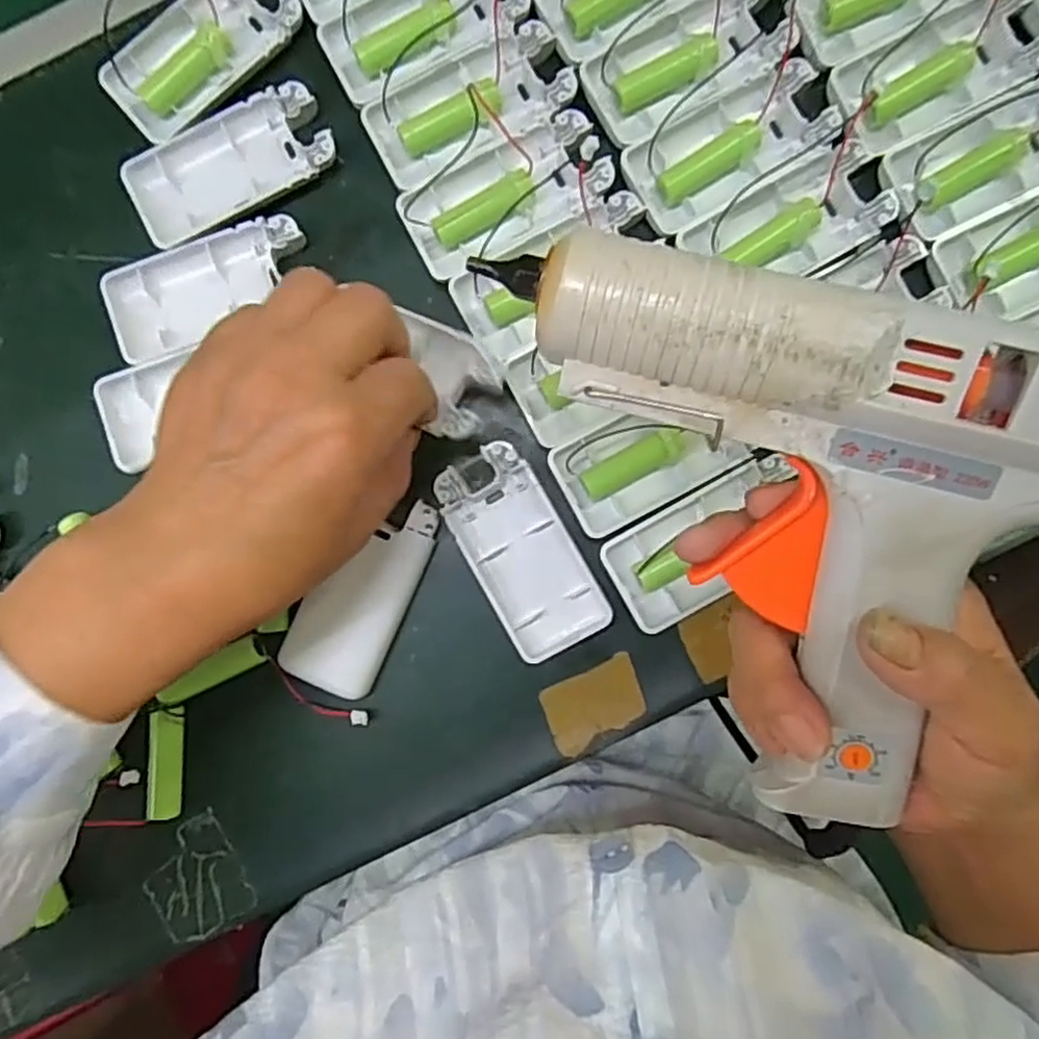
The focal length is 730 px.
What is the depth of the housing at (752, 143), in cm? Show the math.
Edges: (628, 186), (817, 74)
Actual size ~ 9.9 cm
Size in pixels = sqrt((817 - 628)**2 + (186 - 74)**2) = 220 px
Distance = focal length * actual size / size in pixels = 730 * 9.9 / 220 = 32.9 cm
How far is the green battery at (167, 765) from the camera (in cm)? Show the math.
Edges: (167, 710), (163, 822)
Actual size ~ 5.1 cm
Size in pixels = sqrt((167 - 163)**2 + (822 - 710)**2) = 112 px
Distance = focal length * actual size / size in pixels = 730 * 5.1 / 112 = 33.2 cm
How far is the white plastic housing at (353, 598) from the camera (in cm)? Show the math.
Edges: (418, 501), (332, 695)
Actual size ~ 9.6 cm
Size in pixels = sqrt((418 - 332)**2 + (695 - 501)**2) = 212 px
Distance = focal length * actual size / size in pixels = 730 * 9.6 / 212 = 33.1 cm
